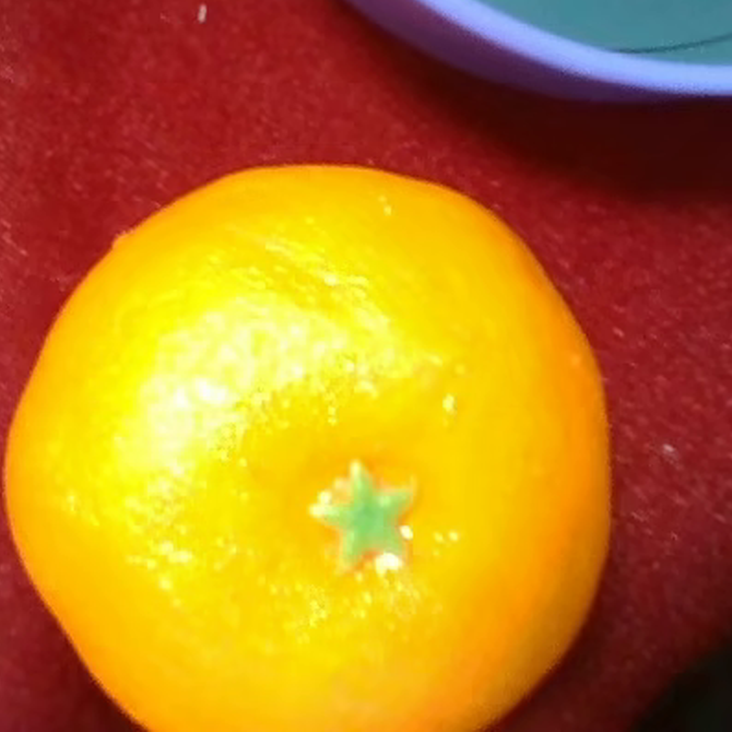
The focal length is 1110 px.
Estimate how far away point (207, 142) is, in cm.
16.9
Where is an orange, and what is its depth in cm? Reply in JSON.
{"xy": [310, 482], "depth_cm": 11.7}
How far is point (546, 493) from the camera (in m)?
0.124
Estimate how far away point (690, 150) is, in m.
0.179
